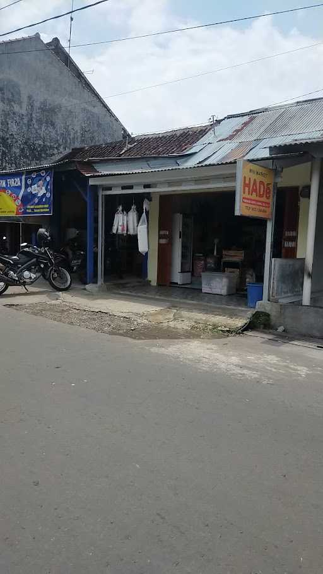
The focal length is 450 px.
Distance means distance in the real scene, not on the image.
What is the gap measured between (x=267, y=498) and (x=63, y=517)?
4.19ft

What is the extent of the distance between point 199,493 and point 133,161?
1066cm

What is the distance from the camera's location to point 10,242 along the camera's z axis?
55.7 feet

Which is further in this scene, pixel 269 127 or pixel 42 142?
pixel 42 142

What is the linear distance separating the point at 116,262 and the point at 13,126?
9.31 metres

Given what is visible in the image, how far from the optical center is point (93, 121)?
22.8 metres

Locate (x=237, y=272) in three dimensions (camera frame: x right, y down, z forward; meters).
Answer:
(2.08, -0.39, 12.19)

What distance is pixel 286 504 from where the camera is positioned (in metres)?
2.81

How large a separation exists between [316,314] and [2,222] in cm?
1295

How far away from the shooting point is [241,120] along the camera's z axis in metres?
13.2

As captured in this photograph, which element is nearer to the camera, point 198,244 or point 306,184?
point 306,184

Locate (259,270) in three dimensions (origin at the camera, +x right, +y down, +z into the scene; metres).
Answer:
(2.95, -0.50, 13.43)

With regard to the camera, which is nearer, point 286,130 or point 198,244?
point 286,130

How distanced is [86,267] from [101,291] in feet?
5.45

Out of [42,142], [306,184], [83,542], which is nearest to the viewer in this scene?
[83,542]

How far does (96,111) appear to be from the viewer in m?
22.9

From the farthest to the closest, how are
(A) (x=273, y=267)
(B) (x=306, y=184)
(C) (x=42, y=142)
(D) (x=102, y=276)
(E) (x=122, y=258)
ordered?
(C) (x=42, y=142) → (E) (x=122, y=258) → (D) (x=102, y=276) → (B) (x=306, y=184) → (A) (x=273, y=267)

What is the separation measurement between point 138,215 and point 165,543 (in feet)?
36.7

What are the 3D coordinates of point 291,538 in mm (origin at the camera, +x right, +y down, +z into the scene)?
(730, 1409, 2502)

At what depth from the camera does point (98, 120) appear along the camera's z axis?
75.6 feet

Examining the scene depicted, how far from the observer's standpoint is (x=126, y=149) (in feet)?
46.0

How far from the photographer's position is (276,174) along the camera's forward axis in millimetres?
8172

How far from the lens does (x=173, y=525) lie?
2574 mm
